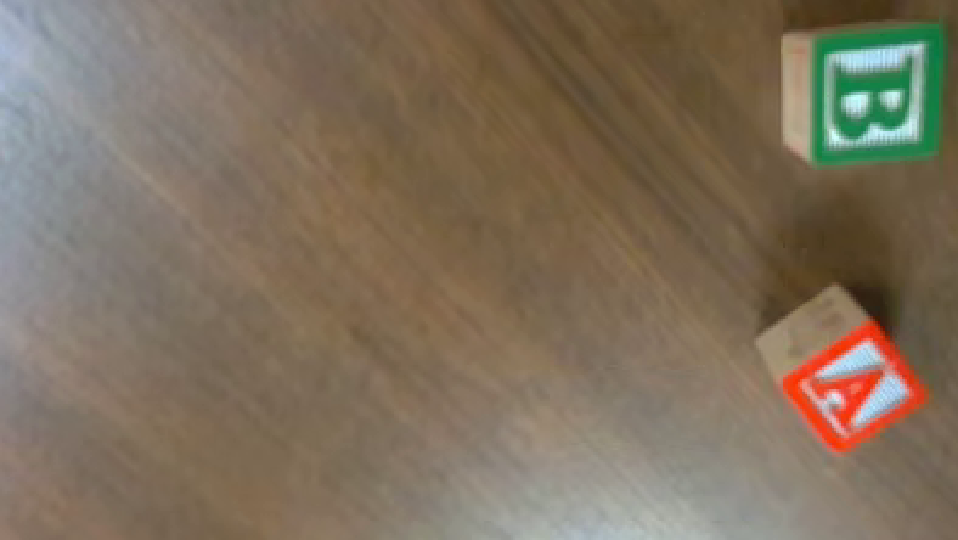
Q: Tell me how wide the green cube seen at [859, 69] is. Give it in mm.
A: 37 millimetres
